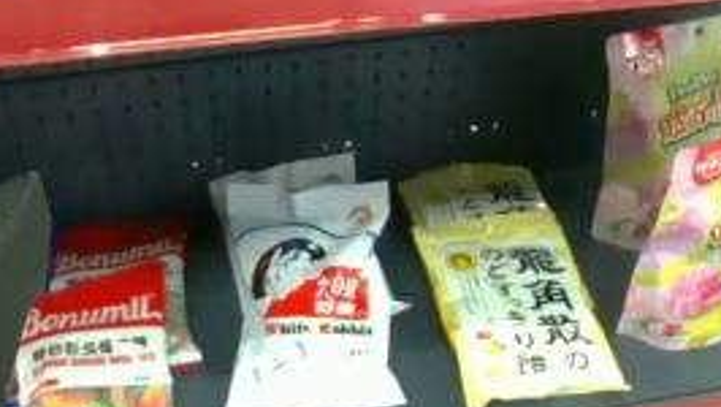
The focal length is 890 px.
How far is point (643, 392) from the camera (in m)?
0.75
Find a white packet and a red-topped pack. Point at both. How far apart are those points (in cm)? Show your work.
White packet: at (302, 234), depth: about 76.3 cm
Red-topped pack: at (104, 248), depth: about 82.3 cm
Difference across the image: about 18.4 cm
Depth difference = 82.3 - 76.3 = 6.0 cm
Distance = sqrt(difference across the image^2 + depth difference^2) = sqrt(18.4^2 + 6.0^2) = 19.4 cm
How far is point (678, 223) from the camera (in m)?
0.67
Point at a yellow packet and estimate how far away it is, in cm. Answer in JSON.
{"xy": [524, 332], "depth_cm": 75.7}
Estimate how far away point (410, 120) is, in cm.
87.5
